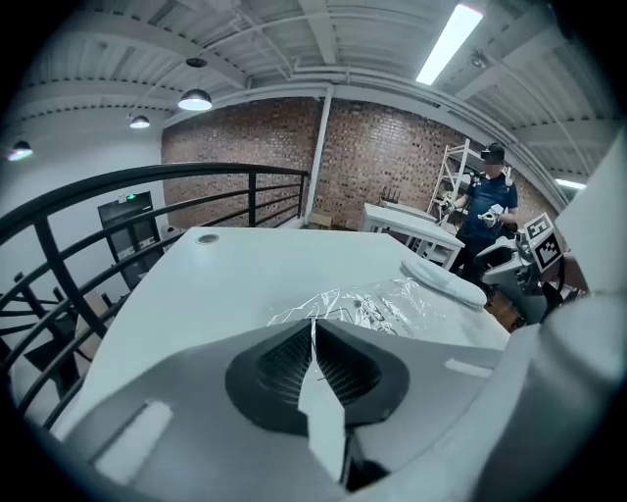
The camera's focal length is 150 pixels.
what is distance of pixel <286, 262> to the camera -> about 0.34 m
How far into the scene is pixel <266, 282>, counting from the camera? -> about 0.27 m
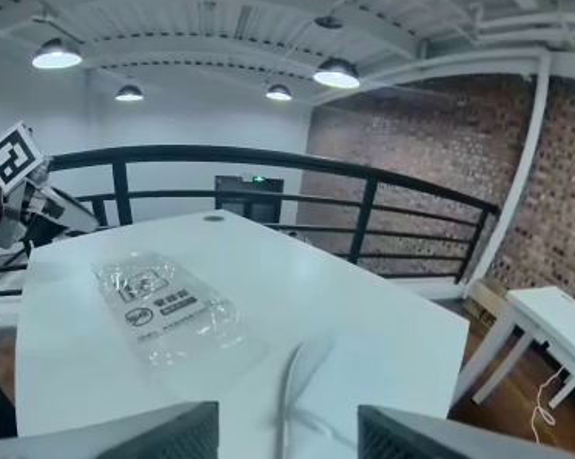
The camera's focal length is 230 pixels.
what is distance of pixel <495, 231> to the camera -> about 1.77 m
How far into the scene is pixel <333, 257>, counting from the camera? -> about 0.54 m
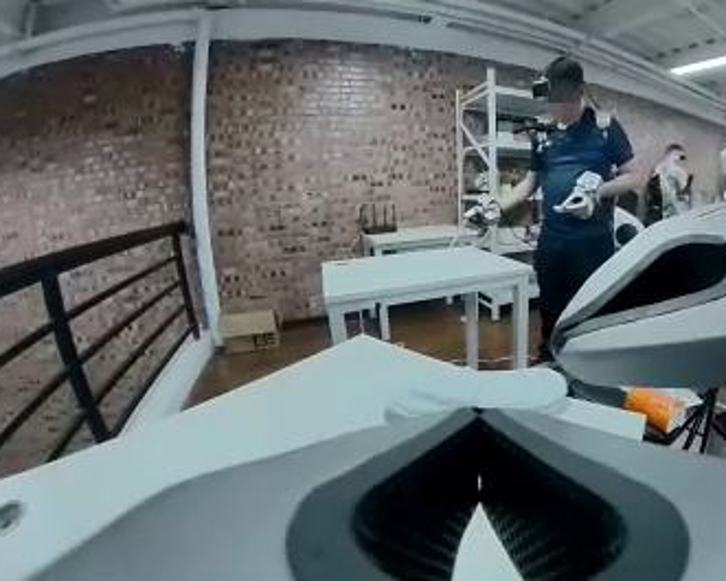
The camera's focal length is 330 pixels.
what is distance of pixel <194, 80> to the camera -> about 2.22 m
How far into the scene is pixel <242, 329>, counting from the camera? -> about 2.54 m
